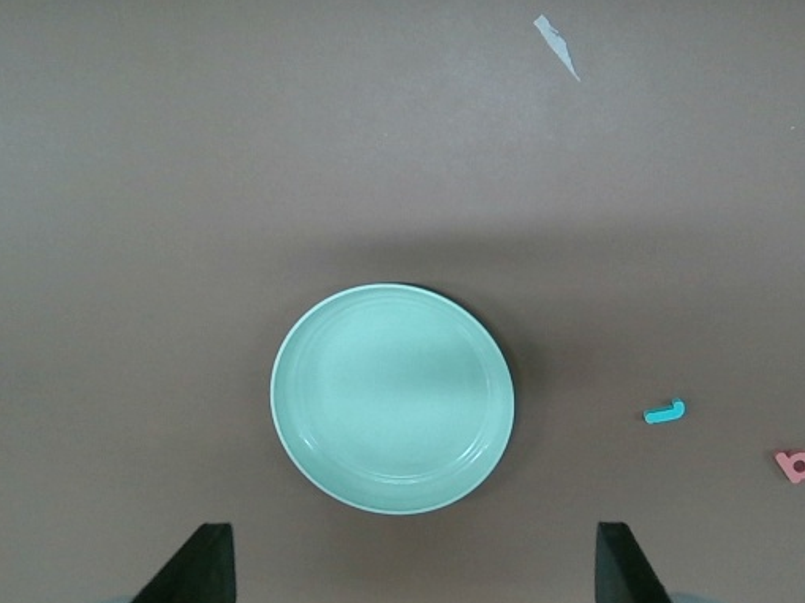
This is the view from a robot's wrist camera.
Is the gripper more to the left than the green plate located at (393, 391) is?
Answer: no
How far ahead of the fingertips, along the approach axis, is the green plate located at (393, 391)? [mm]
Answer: around 348 mm
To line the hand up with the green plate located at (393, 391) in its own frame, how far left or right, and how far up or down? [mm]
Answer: left by 43 mm, down by 42 mm
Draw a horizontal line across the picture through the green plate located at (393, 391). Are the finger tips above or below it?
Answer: below
